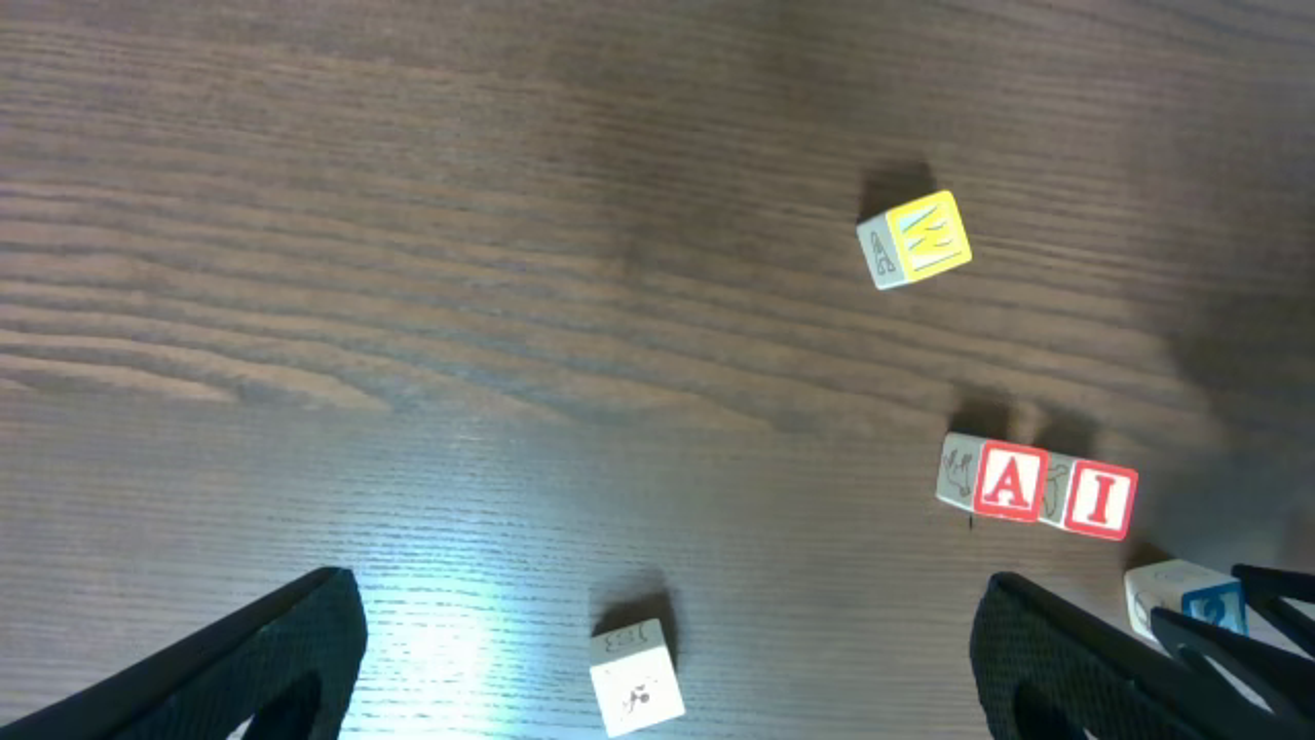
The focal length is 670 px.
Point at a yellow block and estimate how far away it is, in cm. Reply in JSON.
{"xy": [925, 223], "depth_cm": 26.3}
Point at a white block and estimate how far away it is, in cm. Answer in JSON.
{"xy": [1180, 586], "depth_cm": 28.3}
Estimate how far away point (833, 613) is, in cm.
29.3
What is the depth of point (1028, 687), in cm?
8.2
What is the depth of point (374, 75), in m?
0.269
